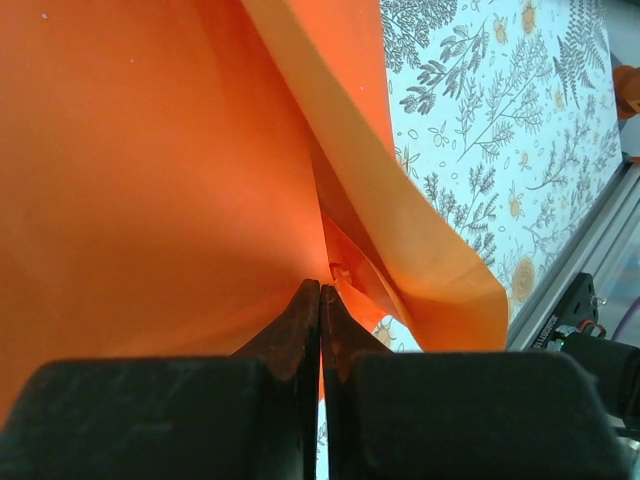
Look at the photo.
**Question:** Is the paper at (151, 170) less than 0.038 metres away from the gripper tips or not? Write 1 for yes and 0 for no.
**Answer:** 0

